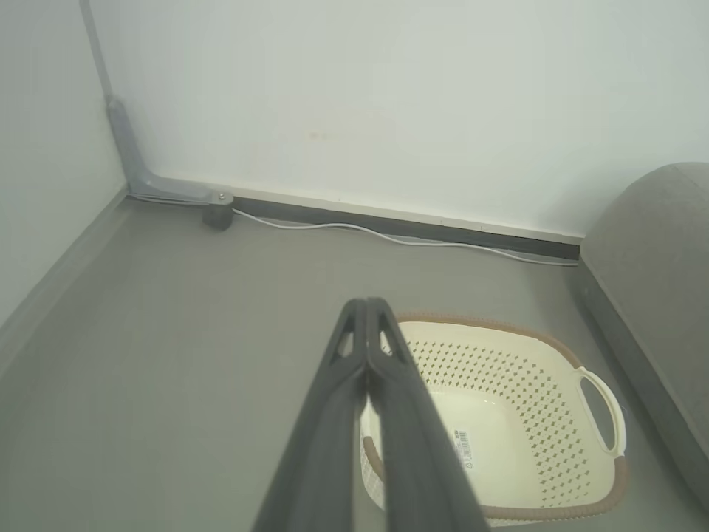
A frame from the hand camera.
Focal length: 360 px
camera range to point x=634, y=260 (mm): 569
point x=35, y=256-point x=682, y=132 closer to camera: point x=35, y=256
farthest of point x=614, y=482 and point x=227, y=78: point x=227, y=78
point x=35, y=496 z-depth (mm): 403
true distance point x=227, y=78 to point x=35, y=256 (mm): 426
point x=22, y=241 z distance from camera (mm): 513
